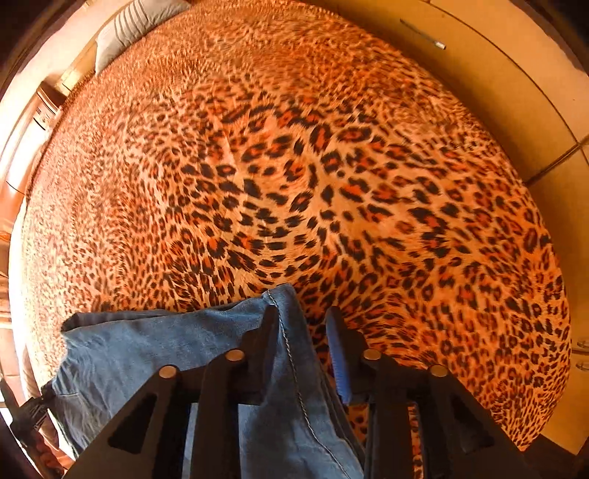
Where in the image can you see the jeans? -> (165, 342)
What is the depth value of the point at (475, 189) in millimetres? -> 153 millimetres.
